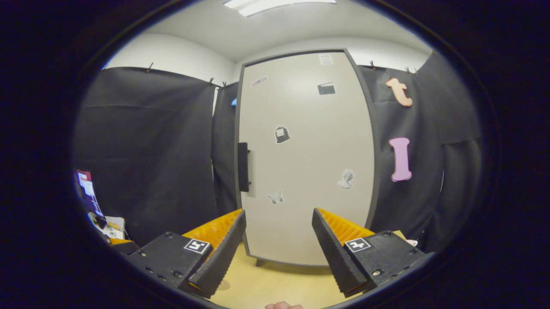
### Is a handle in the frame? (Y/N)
Y.

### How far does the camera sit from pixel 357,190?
Approx. 28.9 cm.

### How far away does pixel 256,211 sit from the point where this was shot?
Approx. 39.0 cm.

